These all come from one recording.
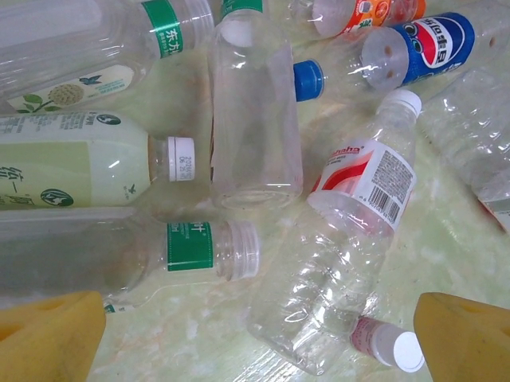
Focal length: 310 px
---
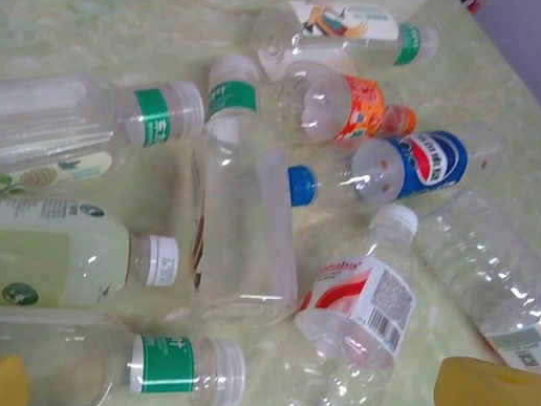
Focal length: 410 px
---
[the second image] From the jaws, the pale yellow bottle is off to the left as seen in the photo.
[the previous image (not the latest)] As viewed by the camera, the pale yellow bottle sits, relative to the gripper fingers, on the left.
